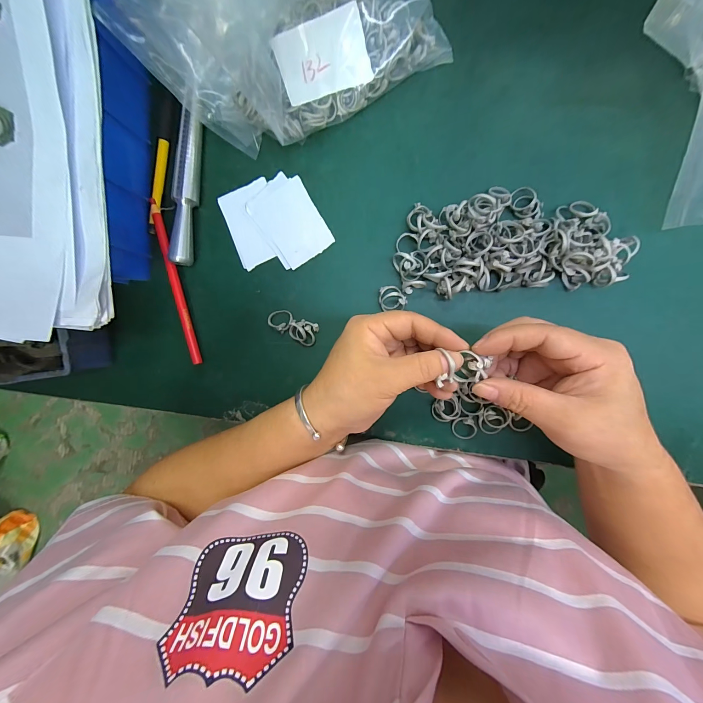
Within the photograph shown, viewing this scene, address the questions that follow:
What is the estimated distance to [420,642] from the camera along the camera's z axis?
13.9 cm

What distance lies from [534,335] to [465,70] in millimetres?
259

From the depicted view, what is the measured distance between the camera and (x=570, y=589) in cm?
16.6

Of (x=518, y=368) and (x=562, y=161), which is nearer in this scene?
(x=518, y=368)

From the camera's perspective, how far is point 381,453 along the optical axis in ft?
0.856

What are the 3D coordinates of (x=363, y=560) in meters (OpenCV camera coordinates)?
(0.006, 0.113, 0.162)

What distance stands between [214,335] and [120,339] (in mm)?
109

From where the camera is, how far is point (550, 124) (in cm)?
26.9

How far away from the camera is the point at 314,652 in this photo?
12.4 cm

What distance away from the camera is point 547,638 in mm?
146

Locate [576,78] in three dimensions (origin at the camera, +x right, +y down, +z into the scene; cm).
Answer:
(19.9, -24.1, 26.5)

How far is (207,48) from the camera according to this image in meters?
0.271

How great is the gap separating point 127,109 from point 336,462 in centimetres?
36.4

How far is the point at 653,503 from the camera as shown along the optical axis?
0.193 m

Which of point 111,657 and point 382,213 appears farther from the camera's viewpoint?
point 382,213

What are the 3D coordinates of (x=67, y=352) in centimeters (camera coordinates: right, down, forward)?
(-26.5, 0.1, 28.0)

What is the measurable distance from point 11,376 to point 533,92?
548 millimetres

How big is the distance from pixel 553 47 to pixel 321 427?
382 millimetres

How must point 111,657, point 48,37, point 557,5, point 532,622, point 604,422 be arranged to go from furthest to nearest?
point 557,5 → point 48,37 → point 604,422 → point 532,622 → point 111,657

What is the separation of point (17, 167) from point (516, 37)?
417 millimetres

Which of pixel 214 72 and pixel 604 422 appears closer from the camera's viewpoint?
pixel 604 422

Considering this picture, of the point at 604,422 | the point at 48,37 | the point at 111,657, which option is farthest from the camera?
the point at 48,37

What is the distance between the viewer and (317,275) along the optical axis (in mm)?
298
